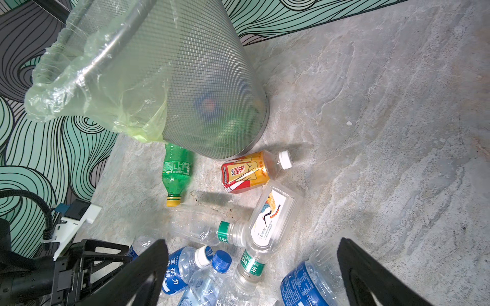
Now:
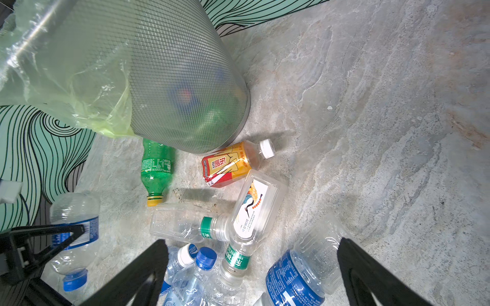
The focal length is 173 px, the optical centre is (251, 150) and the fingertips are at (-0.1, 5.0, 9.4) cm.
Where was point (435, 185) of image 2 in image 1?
[457, 209]
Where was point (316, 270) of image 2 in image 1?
[332, 285]
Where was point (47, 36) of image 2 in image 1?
[110, 61]
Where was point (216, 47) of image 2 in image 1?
[241, 60]
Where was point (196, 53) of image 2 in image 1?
[223, 66]
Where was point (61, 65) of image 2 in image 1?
[116, 83]
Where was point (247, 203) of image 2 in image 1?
[265, 212]
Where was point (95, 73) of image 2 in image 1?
[142, 90]
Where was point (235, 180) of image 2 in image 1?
[252, 188]
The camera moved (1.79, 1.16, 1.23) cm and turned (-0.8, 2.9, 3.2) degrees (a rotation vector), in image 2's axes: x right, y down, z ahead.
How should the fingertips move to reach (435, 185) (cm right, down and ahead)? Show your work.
In image 1: (457, 209)
Lens distortion: small
With the camera's turn undone = (457, 209) rotated by (0.8, -2.9, -3.2) degrees = (439, 192)
Parallax in y = 192 − 185 = 7 px, too small to triangulate
Estimated depth ≈ 22.1 cm
Right of the camera ≈ 23.6 cm
Down from the camera ≈ 4.2 cm
Offset = (right, down, depth) − fingertips = (23.6, 4.2, 22.1) − (-0.1, 5.0, 9.4) = (23.7, -0.8, 12.7) cm
Is that point where the fingertips would close? no
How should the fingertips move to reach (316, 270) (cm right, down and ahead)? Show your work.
In image 1: (332, 285)
Lens distortion: small, but non-square pixels can throw off triangulation
Estimated depth ≈ 24.5 cm
Right of the camera ≈ 9.2 cm
Down from the camera ≈ 16.1 cm
Offset = (right, down, depth) − fingertips = (9.2, 16.1, 24.5) − (-0.1, 5.0, 9.4) = (9.3, 11.1, 15.1) cm
Is that point where the fingertips would close? no
